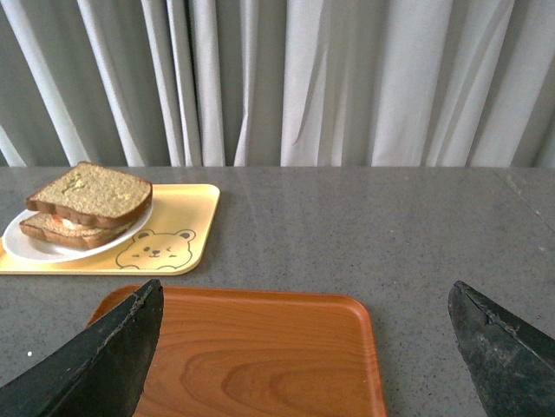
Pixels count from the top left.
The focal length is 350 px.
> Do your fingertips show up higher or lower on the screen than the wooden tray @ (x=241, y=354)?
Higher
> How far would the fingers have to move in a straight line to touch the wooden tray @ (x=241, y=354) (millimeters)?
Approximately 279 mm
